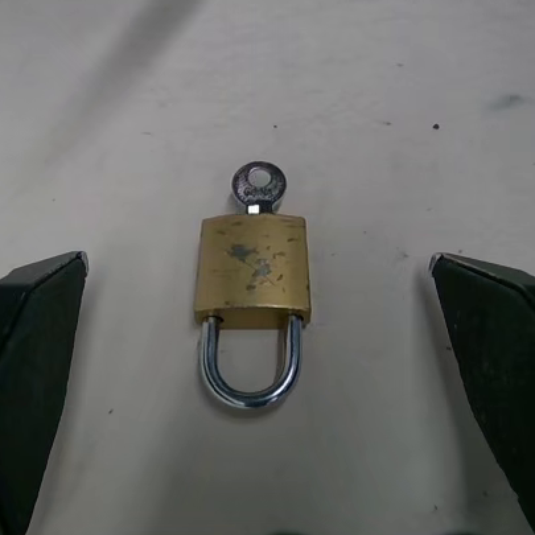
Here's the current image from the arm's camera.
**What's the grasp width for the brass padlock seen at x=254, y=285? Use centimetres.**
approx. 2.2 cm

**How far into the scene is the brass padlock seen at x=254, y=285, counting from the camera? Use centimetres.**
approx. 10.0 cm

